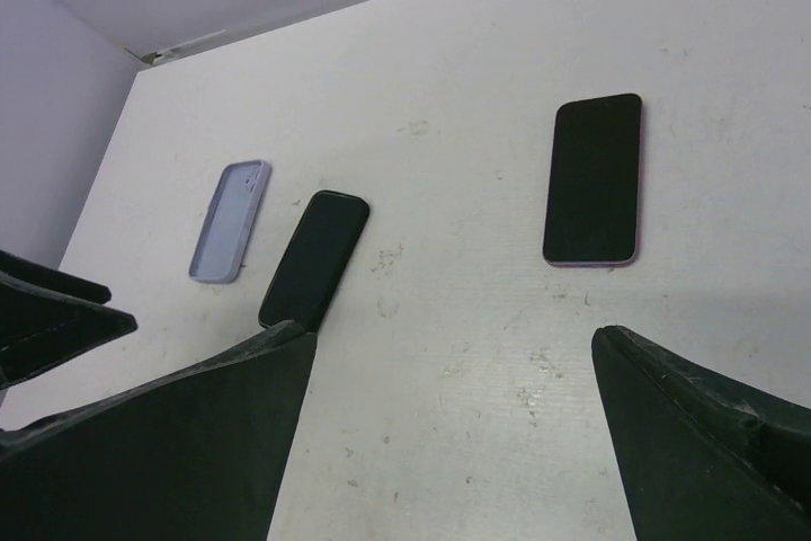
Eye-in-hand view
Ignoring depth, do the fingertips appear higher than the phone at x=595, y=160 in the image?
No

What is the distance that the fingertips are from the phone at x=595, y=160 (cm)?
About 28.5 centimetres

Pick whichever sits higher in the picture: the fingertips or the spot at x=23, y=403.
The fingertips

